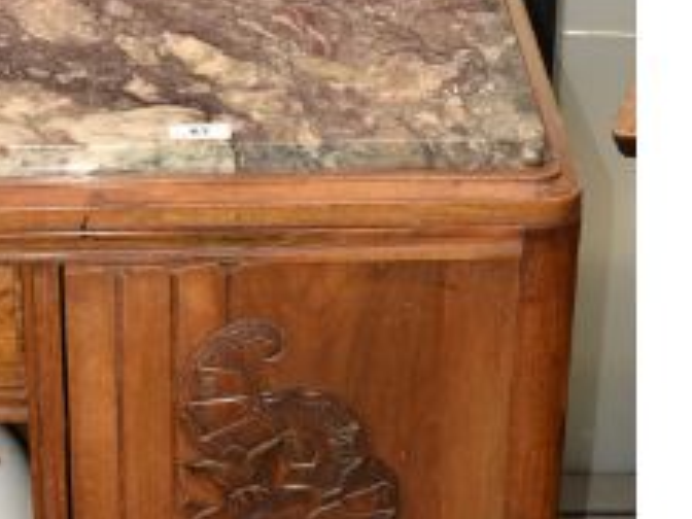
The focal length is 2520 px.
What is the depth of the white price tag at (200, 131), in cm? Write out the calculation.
Edge pixels: (168, 131), (233, 131)
True span: about 4.9 cm
Span in the image = 233 - 168 = 65 px
Distance from the camera = focal length * true span / span in the image = 2520 * 4.9 / 65 = 190.0 cm
